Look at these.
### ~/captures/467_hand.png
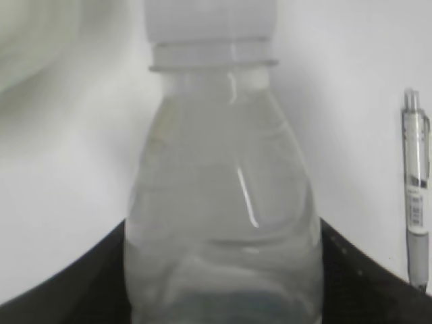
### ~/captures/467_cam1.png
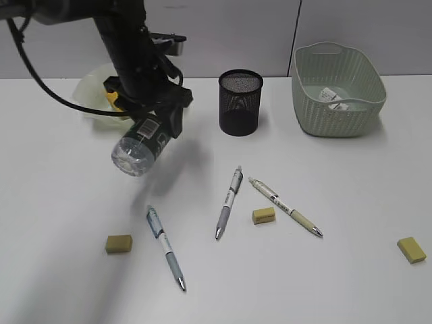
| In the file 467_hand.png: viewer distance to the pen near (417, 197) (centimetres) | 21 |
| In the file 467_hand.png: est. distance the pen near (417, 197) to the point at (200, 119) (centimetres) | 14 |
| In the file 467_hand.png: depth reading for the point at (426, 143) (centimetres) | 20 |
